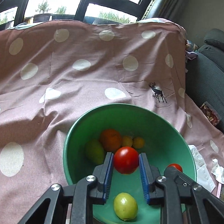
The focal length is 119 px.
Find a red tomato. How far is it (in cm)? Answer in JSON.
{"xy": [126, 160], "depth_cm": 11.4}
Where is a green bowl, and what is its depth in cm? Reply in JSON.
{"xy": [175, 135], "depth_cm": 21.6}
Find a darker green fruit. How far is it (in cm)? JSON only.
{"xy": [95, 152], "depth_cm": 18.7}
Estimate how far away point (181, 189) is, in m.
0.069
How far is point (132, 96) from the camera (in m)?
0.384
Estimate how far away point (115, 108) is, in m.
0.208
